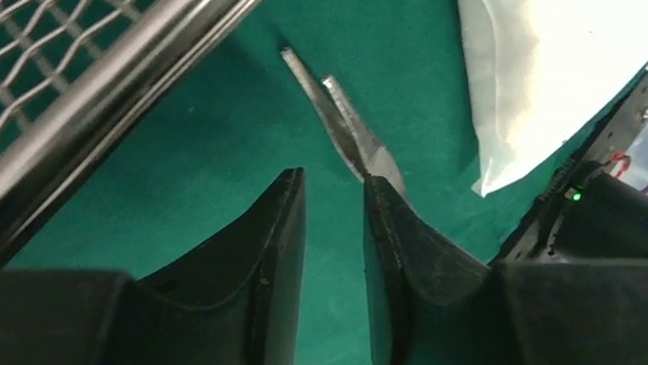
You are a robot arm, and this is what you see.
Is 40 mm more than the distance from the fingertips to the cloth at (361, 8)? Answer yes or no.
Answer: no
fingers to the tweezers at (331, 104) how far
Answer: 29 mm
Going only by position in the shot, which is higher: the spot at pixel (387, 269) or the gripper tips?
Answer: the gripper tips
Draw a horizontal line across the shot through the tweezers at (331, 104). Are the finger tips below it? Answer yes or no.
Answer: yes
